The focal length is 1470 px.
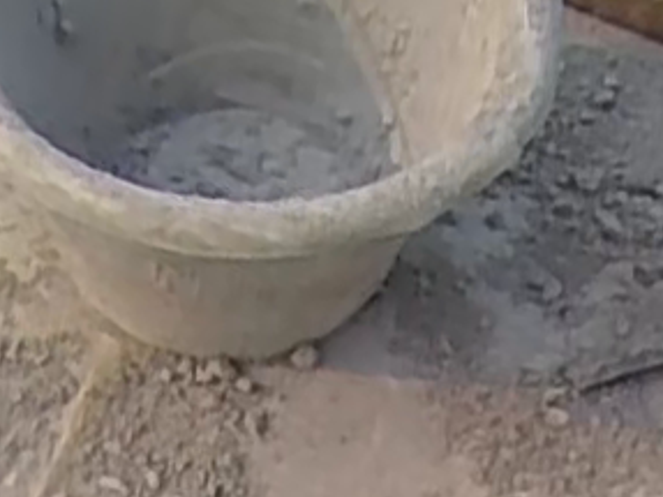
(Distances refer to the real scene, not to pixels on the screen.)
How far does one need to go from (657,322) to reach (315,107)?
0.676 ft

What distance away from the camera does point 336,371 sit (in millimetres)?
668

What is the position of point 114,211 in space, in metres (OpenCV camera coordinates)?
(-0.077, -0.013, 0.520)

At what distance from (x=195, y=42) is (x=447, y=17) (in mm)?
143

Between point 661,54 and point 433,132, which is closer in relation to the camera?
point 433,132

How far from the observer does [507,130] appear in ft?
1.811

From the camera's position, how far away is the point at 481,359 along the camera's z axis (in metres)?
0.673

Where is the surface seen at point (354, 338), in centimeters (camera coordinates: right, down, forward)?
(1.1, 4.2, 68.3)

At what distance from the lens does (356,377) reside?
2.178ft

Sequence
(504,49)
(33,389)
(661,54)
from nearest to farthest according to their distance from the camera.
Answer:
(504,49) → (33,389) → (661,54)

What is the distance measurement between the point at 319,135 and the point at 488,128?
0.692ft

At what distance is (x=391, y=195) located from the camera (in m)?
0.527

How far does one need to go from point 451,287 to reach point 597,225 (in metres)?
0.085

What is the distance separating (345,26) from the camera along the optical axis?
74.1 centimetres

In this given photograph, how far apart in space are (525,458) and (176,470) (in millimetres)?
150

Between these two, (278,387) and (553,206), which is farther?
(553,206)

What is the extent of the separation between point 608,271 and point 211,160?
0.206 meters

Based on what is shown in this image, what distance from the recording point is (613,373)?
2.158 ft

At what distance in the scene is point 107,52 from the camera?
742 mm

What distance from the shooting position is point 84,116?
734mm

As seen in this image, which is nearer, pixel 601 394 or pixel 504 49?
pixel 504 49

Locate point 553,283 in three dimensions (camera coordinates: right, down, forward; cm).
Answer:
(10.4, 1.6, 70.1)

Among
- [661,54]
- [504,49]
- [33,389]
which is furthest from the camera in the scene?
[661,54]
